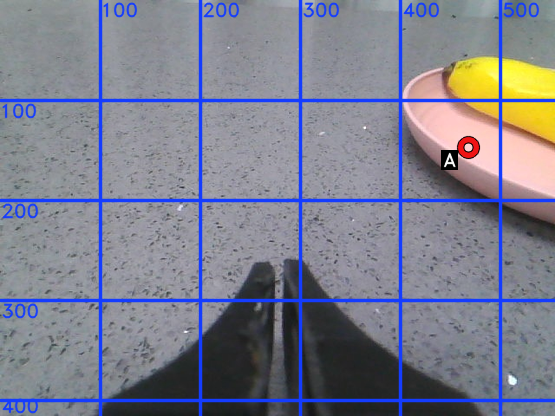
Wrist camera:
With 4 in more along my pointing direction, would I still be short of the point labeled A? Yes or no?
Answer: yes
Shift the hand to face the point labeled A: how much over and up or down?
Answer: About 4.9 in right and 0.0 in up.
